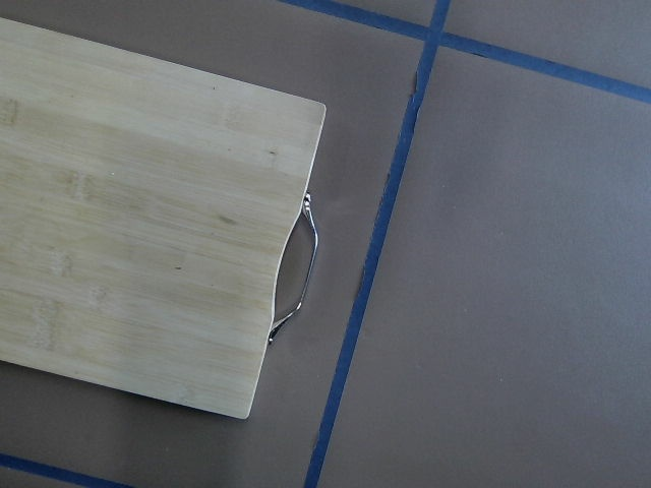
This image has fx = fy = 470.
Prompt: Find the real distance, not the image one, between pixel (182, 74) and pixel (371, 383). [m] Roughly is fine.
Response: 0.27 metres

Prompt: how about pixel (371, 383), is it farther than 0.5 metres from the camera
Response: no

Prompt: Range to pixel (492, 103)? [m] Roughly is fine.
Response: 0.35 metres

